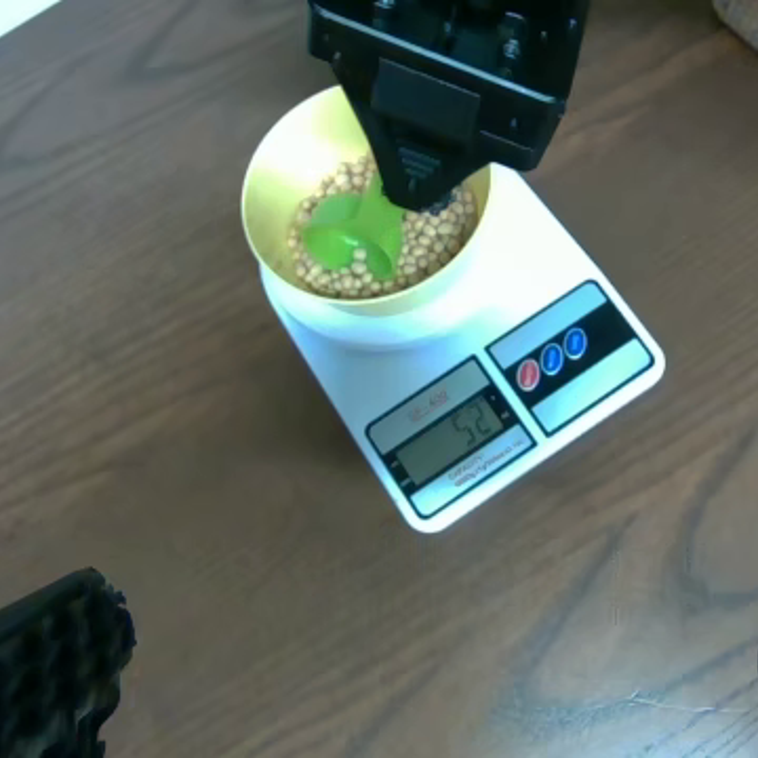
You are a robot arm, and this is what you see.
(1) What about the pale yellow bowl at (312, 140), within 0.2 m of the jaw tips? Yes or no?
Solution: no
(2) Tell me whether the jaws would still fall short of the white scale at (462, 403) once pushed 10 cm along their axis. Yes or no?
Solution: yes
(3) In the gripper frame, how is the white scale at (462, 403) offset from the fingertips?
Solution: right: 0.005 m / down: 0.088 m / forward: 0.230 m
